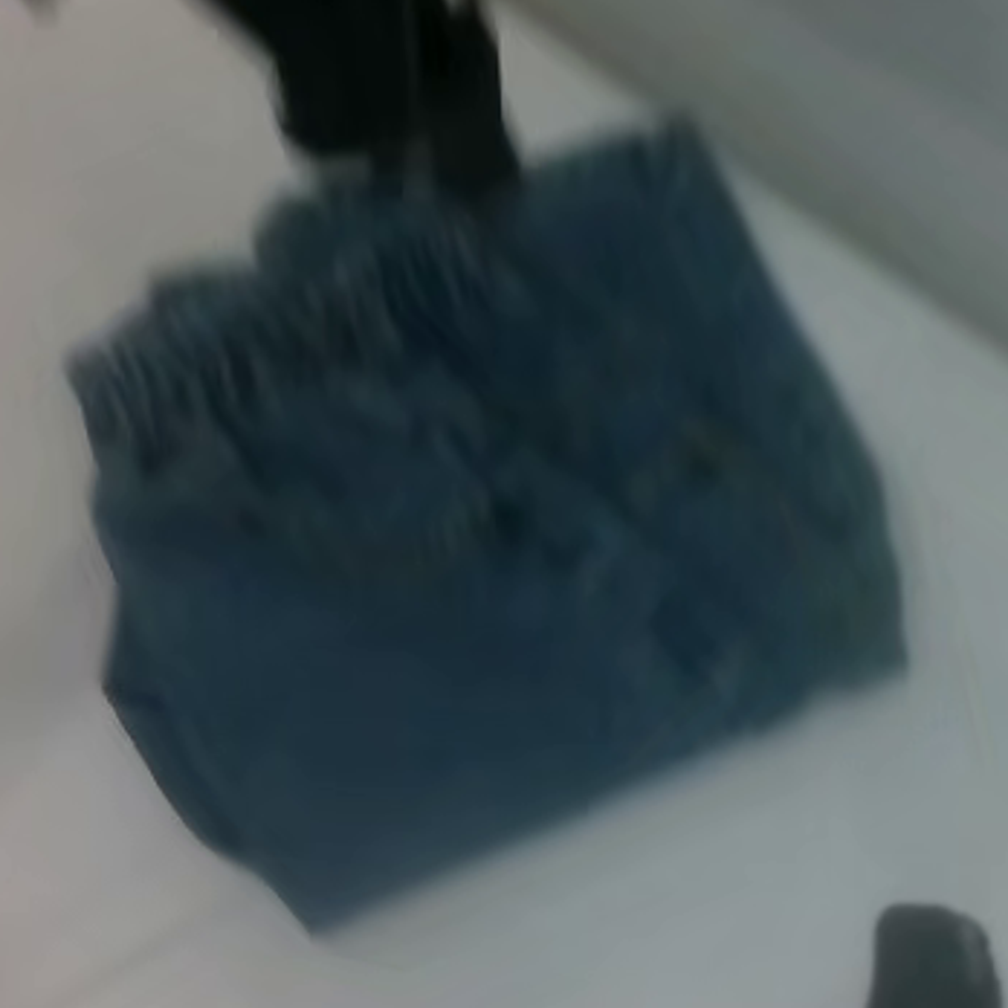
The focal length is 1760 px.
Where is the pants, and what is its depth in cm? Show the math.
Pixel: (488, 540)
Endpoints: (110, 651), (805, 339)
Apparent size = sqrt((805 - 110)^2 + (651 - 339)^2) = 762 px
Actual size: about 28.8 cm
Distance = focal length * actual size / apparent size = 1760 * 28.8 / 762 = 66.5 cm
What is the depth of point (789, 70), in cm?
77.5
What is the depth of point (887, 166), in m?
0.77
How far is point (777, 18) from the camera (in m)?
0.76
